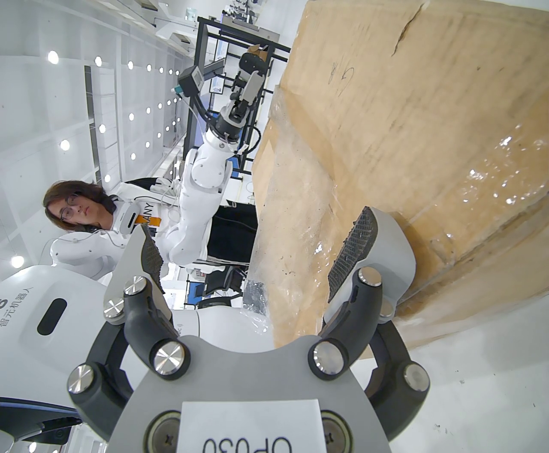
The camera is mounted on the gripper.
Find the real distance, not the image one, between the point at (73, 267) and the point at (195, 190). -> 359 millimetres.
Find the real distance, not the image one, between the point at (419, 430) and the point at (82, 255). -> 719 millimetres.
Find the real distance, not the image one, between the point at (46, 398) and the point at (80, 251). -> 335 millimetres.
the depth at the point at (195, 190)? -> 516 millimetres.
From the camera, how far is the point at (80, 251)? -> 515 millimetres.
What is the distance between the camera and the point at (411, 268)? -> 77 millimetres.
